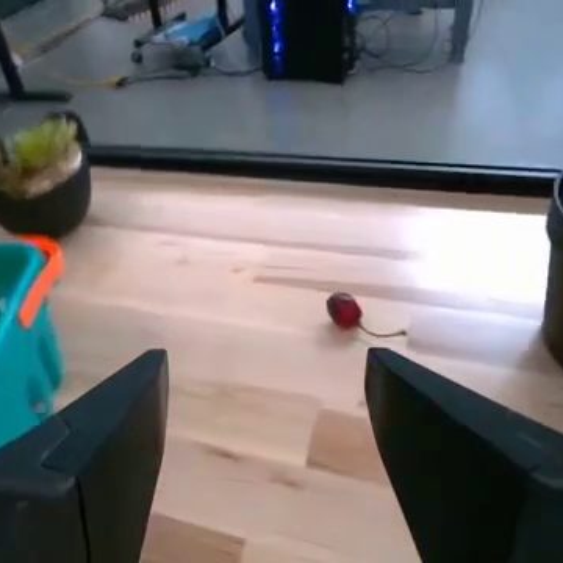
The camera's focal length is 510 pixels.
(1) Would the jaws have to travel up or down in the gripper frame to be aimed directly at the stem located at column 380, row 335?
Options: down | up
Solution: down
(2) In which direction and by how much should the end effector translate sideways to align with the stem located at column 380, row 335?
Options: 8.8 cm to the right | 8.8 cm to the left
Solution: 8.8 cm to the right
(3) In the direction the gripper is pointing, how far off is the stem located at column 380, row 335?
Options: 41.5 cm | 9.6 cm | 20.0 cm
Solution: 20.0 cm
